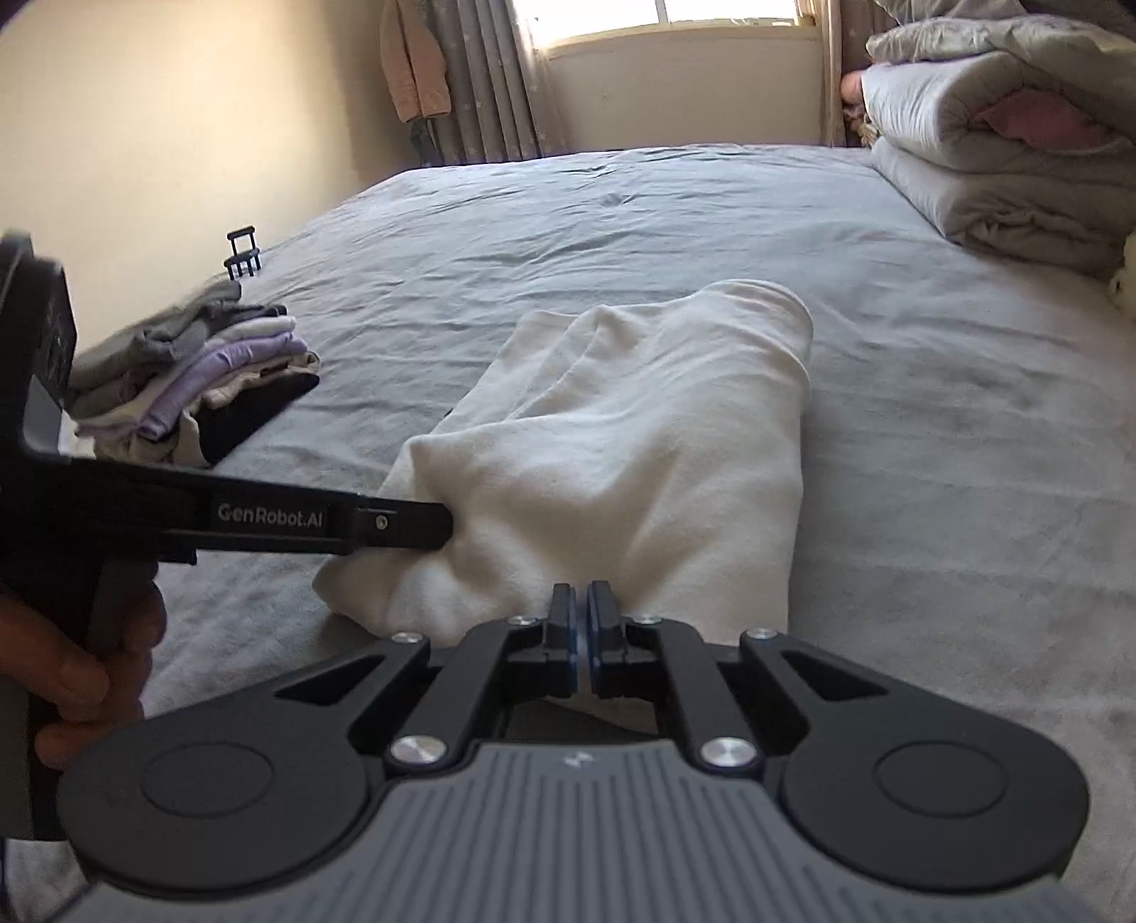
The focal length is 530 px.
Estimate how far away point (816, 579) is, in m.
0.181
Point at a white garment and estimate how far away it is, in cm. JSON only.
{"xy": [629, 446], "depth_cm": 17.8}
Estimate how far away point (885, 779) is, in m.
0.046
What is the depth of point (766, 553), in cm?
14.0
